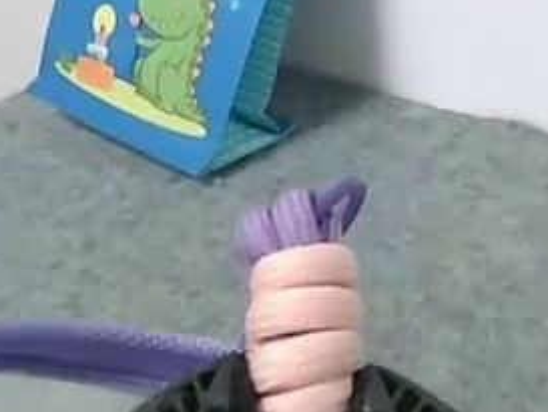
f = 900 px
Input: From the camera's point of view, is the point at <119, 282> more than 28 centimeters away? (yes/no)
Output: Yes
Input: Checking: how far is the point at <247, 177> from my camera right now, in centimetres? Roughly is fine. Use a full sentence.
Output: The z-distance from the camera to the point at <247, 177> is 56 centimeters.
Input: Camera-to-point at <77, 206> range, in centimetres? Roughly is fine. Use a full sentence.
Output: The range from the camera to the point at <77, 206> is 58 centimeters.
